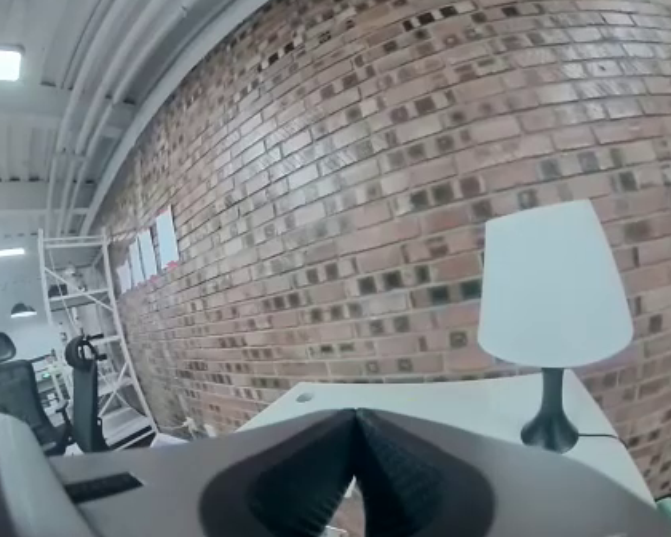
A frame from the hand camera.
<question>What is the depth value of the spot at <198, 422> in centimeters? Just the number.</question>
<answer>119.9</answer>
<question>What is the depth value of the spot at <510, 218> in centimeters? Just the number.</question>
<answer>24.4</answer>
<question>What is the depth value of the white-shaded lamp seen at <551, 283> in centimeters? Just the number.</question>
<answer>19.4</answer>
<question>What is the depth value of the spot at <360, 143> in centimeters? Just the number.</question>
<answer>60.8</answer>
<question>What is the depth value of the spot at <496, 288> in centimeters? Just the number.</question>
<answer>25.6</answer>
<question>What is the depth value of the spot at <211, 382> in centimeters? Just the number.</question>
<answer>104.4</answer>
<question>If I'm looking through this camera, how far away is the spot at <353, 322> in centimeters? Just the number.</question>
<answer>66.0</answer>
<question>please estimate depth for the spot at <163, 401>
Report lengths in centimeters. Just the number.</question>
<answer>144.1</answer>
